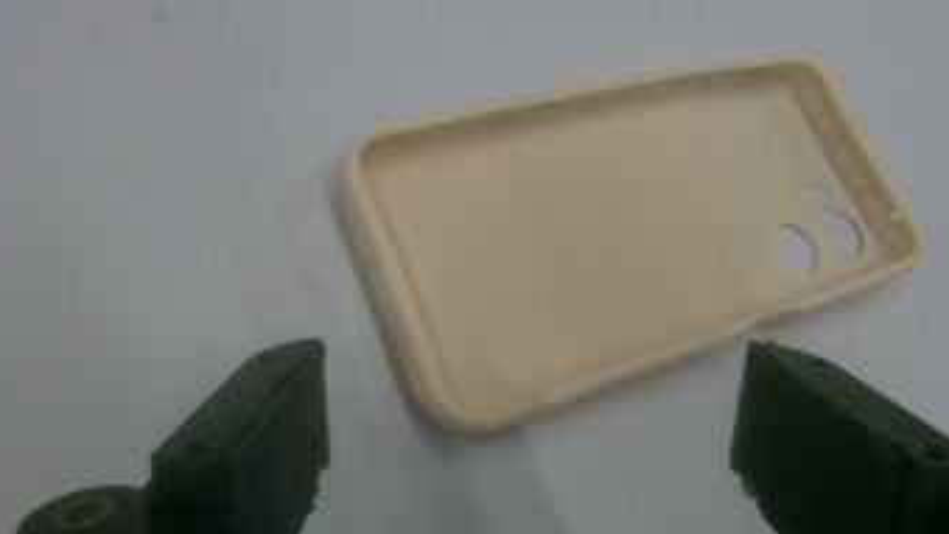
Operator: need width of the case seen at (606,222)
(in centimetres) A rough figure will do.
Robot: roughly 8 centimetres
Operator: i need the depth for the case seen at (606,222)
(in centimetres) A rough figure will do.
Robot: About 17 centimetres.
